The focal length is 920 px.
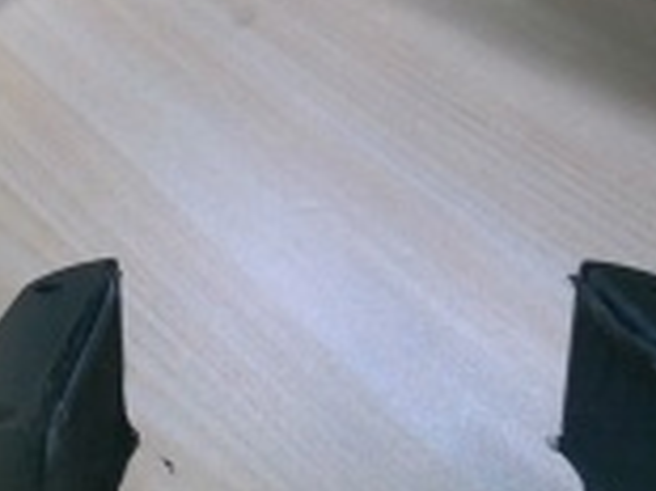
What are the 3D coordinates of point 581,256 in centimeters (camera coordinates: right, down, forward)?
(4.1, 0.2, 15.4)

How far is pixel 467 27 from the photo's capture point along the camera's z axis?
188 mm

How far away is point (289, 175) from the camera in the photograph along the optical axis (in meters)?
0.18

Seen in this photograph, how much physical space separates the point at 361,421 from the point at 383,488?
0.01 metres

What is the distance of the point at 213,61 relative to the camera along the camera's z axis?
203 mm

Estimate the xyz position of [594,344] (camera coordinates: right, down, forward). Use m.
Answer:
(0.026, 0.010, 0.093)

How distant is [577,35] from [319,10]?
0.06 meters

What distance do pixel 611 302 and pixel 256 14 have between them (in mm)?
137

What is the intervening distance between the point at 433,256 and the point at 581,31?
0.183ft

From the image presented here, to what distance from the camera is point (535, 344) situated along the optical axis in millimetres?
147

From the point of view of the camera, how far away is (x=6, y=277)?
0.18 meters

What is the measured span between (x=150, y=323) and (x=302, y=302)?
0.096 feet

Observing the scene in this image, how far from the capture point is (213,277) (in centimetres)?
17.0

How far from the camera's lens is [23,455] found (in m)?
0.07

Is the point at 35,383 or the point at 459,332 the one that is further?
the point at 459,332

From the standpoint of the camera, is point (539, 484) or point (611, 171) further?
point (611, 171)

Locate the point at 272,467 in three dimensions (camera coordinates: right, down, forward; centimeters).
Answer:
(-0.9, 3.6, 14.6)

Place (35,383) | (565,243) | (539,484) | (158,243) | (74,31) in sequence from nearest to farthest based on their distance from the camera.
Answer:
1. (35,383)
2. (539,484)
3. (565,243)
4. (158,243)
5. (74,31)

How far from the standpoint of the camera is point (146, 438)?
0.508 feet

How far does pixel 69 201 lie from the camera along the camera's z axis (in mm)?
191

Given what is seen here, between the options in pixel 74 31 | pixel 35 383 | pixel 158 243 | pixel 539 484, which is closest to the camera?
pixel 35 383

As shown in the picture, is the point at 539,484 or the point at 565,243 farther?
the point at 565,243

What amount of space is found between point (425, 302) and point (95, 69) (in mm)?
103
